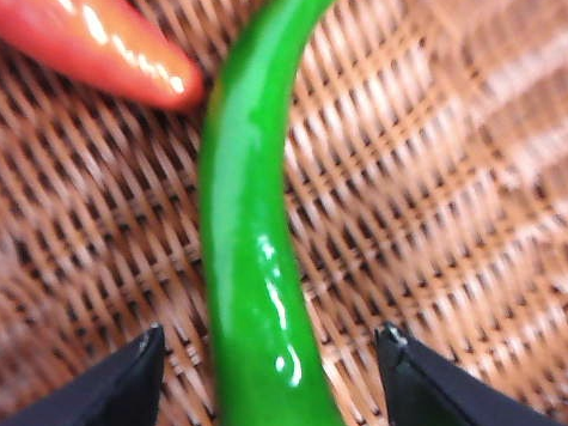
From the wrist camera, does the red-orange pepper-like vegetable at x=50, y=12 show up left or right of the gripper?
Left.
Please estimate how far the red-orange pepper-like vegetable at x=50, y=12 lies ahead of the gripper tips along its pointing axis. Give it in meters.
0.021 m.
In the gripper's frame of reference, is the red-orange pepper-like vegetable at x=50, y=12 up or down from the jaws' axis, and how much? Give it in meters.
Up by 0.075 m.
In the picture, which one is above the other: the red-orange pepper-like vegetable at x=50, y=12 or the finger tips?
The red-orange pepper-like vegetable at x=50, y=12.
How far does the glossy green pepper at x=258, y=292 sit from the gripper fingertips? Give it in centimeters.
1.4 cm.
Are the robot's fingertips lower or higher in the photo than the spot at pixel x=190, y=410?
Higher.
